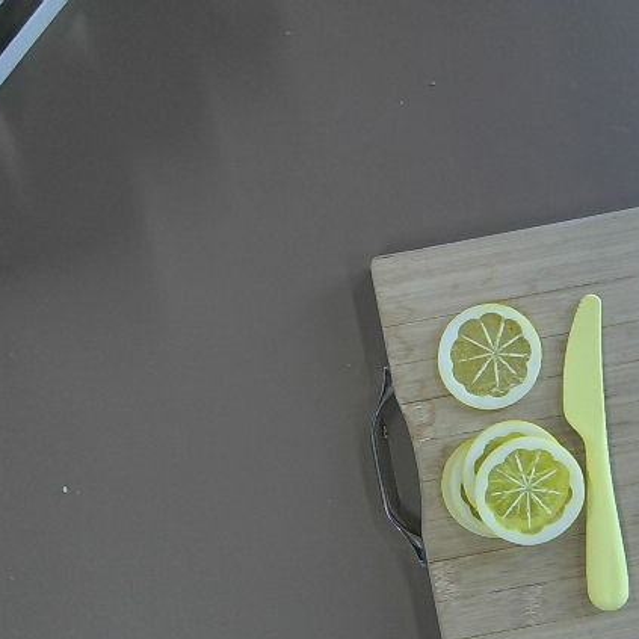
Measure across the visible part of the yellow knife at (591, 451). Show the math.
Physical size ≈ 16.5 cm
Opposite edges: (577, 308), (607, 609)
Size in the image = √((607 - 577)² + (609 - 308)²) = 302 px
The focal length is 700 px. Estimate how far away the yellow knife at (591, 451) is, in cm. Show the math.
Distance = focal length · physical size / size in the image = 700 · 16.5 / 302 = 38.2 cm
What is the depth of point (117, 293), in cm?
40.9
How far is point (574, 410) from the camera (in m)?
0.39
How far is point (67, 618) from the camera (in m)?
0.40
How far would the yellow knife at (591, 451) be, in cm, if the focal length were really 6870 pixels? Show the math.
Distance = focal length · physical size / size in the image = 6870 · 16.5 / 302 = 375.3 cm
